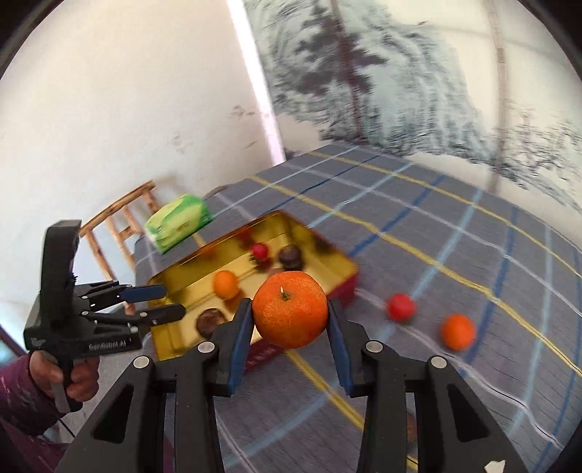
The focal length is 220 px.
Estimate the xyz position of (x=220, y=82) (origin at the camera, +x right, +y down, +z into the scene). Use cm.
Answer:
(-32.7, -78.8, 82.1)

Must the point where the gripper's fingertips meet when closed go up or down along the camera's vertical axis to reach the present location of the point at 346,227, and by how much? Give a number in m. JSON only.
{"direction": "up", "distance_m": 0.069}

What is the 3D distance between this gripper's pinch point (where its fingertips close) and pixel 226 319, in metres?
0.153

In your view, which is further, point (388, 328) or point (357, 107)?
point (357, 107)

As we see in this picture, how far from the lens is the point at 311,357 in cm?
21.1

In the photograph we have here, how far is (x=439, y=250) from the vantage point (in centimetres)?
27.9

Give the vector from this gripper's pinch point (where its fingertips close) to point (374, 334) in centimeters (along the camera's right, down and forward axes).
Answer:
(9.0, 5.7, 8.5)

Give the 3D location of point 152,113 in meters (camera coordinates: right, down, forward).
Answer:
(-0.605, -0.587, 0.720)

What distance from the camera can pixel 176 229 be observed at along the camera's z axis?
0.402 m

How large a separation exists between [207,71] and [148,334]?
1.083 m

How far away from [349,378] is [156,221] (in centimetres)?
46.0

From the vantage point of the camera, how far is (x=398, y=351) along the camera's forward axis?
19.2cm

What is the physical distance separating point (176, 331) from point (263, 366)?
0.136 meters

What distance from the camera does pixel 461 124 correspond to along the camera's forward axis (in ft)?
1.350

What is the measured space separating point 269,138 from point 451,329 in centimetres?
118.7

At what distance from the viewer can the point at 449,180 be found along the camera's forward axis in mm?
424

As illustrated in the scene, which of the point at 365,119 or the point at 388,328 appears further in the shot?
the point at 365,119

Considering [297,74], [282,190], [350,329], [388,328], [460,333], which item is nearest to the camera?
[350,329]

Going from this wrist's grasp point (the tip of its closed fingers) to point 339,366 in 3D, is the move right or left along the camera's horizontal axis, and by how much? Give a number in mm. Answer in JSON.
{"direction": "right", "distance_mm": 19}

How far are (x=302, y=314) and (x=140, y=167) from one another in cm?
105.5

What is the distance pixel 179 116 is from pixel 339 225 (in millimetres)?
918

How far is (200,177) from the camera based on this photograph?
1014mm

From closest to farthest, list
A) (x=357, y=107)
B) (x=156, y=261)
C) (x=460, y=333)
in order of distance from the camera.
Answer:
(x=460, y=333) → (x=156, y=261) → (x=357, y=107)

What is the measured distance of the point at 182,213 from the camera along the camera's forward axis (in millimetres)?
409

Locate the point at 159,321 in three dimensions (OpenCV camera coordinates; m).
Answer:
(-0.123, 0.071, 0.178)

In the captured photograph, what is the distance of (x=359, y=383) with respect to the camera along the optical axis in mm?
63

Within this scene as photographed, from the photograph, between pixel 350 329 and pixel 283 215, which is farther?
pixel 283 215
